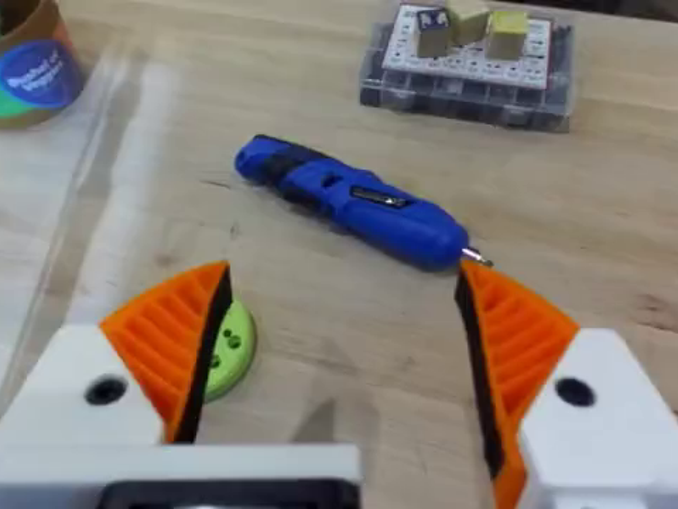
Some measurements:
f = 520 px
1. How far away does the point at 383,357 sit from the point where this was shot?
Roughly 33.4 cm.
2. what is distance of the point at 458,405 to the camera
Roughly 32.6 cm.
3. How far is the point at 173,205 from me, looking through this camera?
Roughly 38.3 cm.
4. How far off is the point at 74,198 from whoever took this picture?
Roughly 39.2 cm.
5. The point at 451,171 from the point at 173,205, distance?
Roughly 20.7 cm.
